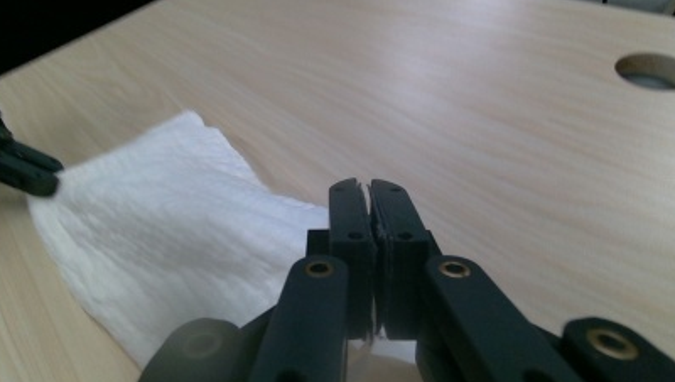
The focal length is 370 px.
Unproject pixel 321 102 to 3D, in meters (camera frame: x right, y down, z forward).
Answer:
(-0.013, -0.074, 0.306)

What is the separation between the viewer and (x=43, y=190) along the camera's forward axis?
10.45 inches

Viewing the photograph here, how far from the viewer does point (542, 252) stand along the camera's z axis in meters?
0.198

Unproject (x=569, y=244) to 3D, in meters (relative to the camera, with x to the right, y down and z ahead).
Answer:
(0.125, 0.029, 0.199)

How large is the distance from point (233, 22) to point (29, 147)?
0.251m

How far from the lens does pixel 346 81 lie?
12.57 inches

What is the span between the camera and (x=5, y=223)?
0.267 meters

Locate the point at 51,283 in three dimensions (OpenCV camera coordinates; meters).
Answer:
(-0.182, 0.059, 0.228)

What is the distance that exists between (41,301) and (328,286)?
24.2 cm

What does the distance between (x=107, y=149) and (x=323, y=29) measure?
23.9cm

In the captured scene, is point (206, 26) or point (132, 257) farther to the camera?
point (206, 26)

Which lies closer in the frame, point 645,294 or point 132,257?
point 645,294

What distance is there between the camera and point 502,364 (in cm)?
5.0

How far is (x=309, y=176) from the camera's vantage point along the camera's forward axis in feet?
0.840

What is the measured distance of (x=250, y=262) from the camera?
21.5 centimetres

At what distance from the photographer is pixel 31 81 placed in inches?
16.02

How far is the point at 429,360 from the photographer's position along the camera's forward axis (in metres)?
0.072

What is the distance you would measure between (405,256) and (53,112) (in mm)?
420

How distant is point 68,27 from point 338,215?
2.181ft

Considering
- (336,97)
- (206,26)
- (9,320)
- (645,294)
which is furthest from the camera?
(206,26)

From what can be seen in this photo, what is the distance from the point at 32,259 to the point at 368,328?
0.879ft

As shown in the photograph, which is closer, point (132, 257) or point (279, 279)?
point (279, 279)

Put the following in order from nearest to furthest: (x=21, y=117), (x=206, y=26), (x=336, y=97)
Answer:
1. (x=336, y=97)
2. (x=21, y=117)
3. (x=206, y=26)
